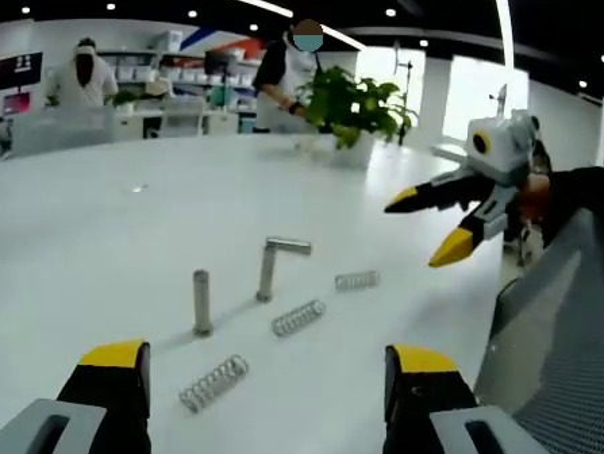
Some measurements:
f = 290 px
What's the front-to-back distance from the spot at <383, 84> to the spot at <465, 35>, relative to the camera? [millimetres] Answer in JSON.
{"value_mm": 2320}

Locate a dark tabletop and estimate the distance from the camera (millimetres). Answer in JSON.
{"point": null, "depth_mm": null}

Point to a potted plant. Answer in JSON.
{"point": [354, 110]}

